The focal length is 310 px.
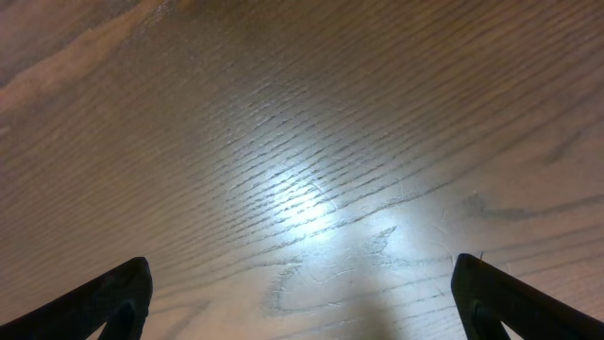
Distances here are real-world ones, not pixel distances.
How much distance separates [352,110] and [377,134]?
2.2 cm

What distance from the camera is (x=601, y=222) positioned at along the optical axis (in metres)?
0.200

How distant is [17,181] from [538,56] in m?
0.333

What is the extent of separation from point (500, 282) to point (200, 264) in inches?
8.19

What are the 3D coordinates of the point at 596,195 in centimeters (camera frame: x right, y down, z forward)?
(18.9, 1.7, 19.2)

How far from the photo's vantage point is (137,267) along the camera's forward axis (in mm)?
90

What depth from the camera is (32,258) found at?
24.0 centimetres

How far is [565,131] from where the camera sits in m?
0.176

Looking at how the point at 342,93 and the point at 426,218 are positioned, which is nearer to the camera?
the point at 342,93

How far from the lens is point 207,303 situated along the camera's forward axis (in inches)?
9.90

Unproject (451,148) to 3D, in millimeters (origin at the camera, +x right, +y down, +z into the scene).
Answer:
(92, -12, 184)

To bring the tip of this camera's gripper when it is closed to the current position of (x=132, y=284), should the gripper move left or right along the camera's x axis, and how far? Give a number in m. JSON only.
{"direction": "left", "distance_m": 0.048}

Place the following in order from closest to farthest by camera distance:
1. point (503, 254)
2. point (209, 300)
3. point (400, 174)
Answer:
point (400, 174) < point (503, 254) < point (209, 300)

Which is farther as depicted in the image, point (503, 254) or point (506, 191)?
point (503, 254)

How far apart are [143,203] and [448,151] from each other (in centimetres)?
20.4

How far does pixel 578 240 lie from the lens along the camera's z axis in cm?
20.7

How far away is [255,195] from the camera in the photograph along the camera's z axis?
20.5 cm

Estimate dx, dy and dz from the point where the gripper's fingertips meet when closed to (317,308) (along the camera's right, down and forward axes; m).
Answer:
(0.015, 0.078, 0.152)

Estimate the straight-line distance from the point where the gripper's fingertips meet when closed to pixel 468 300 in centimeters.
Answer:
4.9

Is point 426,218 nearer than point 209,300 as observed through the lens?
Yes

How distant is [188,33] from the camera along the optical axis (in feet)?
0.539

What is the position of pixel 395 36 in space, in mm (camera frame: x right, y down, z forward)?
(51, -69, 160)

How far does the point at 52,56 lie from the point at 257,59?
0.118 metres

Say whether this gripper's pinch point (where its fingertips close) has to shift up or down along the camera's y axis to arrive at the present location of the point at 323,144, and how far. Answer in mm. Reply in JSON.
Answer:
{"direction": "up", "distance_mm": 50}

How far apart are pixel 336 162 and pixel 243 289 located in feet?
0.429

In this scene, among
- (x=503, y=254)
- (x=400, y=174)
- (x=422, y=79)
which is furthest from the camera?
(x=503, y=254)

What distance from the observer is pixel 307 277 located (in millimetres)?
234
